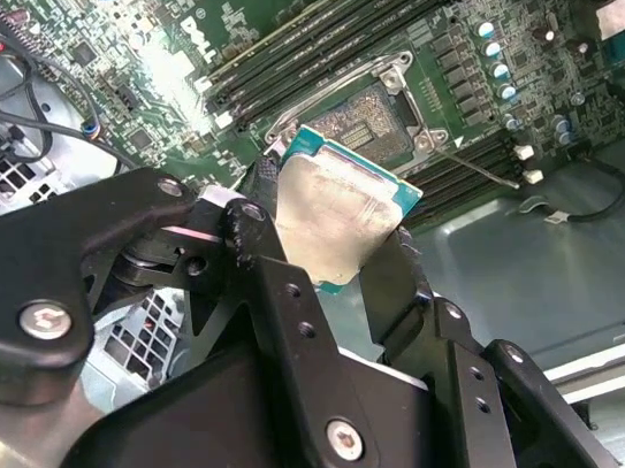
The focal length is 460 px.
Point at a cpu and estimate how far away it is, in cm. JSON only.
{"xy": [337, 197], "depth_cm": 14.2}
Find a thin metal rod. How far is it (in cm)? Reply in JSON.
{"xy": [475, 168], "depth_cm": 30.3}
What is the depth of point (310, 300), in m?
0.087
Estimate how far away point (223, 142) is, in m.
0.299
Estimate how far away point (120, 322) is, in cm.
32.9
